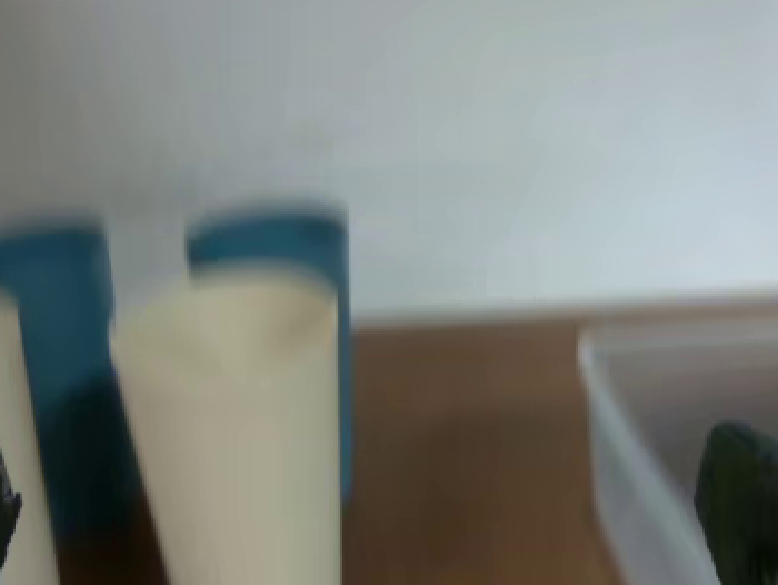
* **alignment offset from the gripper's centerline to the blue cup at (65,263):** 15 centimeters left, 12 centimeters down.
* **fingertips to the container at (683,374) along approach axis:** 24 centimeters.
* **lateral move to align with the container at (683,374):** 17 centimeters right.
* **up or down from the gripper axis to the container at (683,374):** Down.
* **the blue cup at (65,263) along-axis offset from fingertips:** 25 centimeters.
